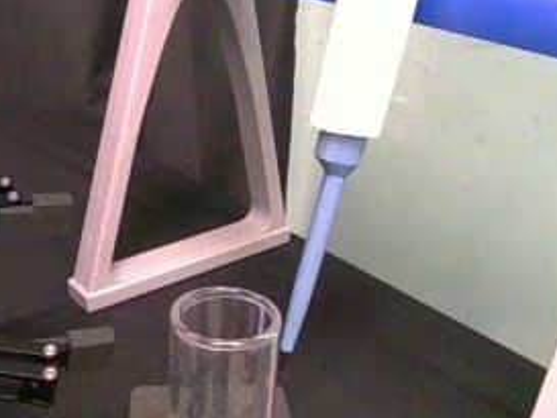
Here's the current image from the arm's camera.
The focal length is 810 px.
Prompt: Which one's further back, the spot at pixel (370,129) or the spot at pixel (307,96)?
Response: Of the spot at pixel (370,129) and the spot at pixel (307,96), the one sitting further away is the spot at pixel (307,96).

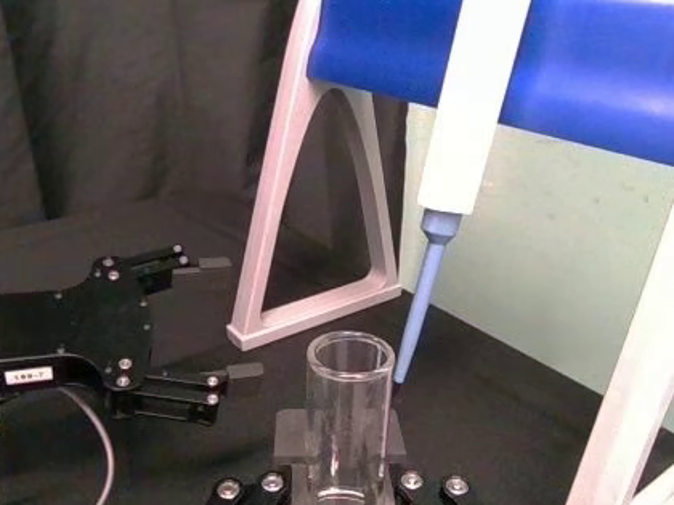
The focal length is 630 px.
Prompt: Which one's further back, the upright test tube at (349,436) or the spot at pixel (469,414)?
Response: Of the upright test tube at (349,436) and the spot at pixel (469,414), the one sitting further away is the spot at pixel (469,414).

